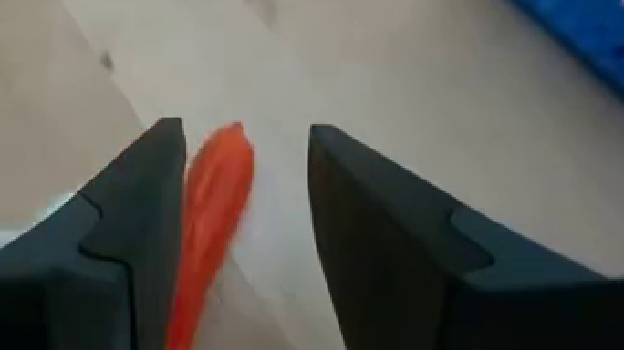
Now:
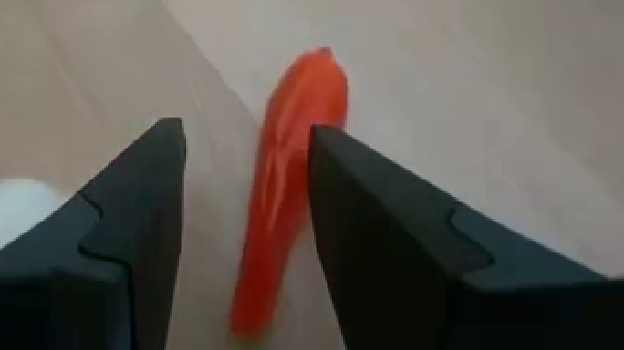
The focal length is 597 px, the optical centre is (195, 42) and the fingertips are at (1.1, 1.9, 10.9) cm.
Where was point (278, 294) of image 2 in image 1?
[194, 337]
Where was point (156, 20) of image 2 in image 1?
[103, 92]
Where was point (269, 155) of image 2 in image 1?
[190, 216]
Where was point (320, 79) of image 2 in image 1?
[232, 150]
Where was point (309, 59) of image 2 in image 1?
[224, 132]
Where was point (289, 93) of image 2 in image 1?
[207, 162]
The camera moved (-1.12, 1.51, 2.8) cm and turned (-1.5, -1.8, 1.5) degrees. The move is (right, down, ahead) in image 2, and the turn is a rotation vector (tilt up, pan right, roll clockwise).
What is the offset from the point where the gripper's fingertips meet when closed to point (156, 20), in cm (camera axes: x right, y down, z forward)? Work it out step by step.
In image 1: (103, 92)
Lens distortion: small
Without the rotation = (103, 92) rotated by (1.5, 1.8, -1.5) degrees = (123, 78)
Shift in y = 78 - 20 = 58 px
Pixels from centre = 78 - 42 = 36 px
Depth = (focal length * move down - pixels from centre * move ahead) / shift = (597 * 1.51 - 36 * 2.8) / 58 = (901.47 - 100.8) / 58 = 800.67 / 58 = 13.8 cm
Right of the camera = (x - centre x) * depth / focal length = (156 - 195) * 13.8 / 597 = -0.9 cm
Down from the camera = (y - centre y) * depth / focal length = (20 - 42) * 13.8 / 597 = -0.5 cm
Offset = (right, down, depth) - fingertips = (-0.9, -0.5, 13.8) - (1.1, 1.9, 10.9) = (-2.0, -2.4, 2.9) cm
If I closed now, would that point be between the fingertips? no
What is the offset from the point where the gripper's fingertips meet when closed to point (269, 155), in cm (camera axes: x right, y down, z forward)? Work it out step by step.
In image 1: (190, 216)
Lens distortion: small
Without the rotation = (190, 216) rotated by (1.5, 1.8, -1.5) degrees = (213, 199)
Shift in x = 213 - 269 = -56 px
Pixels from centre = 213 - 195 = 18 px
Depth = (focal length * move right - pixels from centre * move ahead) / shift = (597 * (-1.12) - 18 * 2.8) / (-56) = (-668.64 - 50.4) / (-56) = -719.04 / (-56) = 12.8 cm
Right of the camera = (x - centre x) * depth / focal length = (269 - 195) * 12.8 / 597 = 1.6 cm
Down from the camera = (y - centre y) * depth / focal length = (155 - 42) * 12.8 / 597 = 2.4 cm
Offset = (right, down, depth) - fingertips = (1.6, 2.4, 12.8) - (1.1, 1.9, 10.9) = (0.5, 0.5, 1.9) cm
If I closed now, would that point be between the fingertips? no
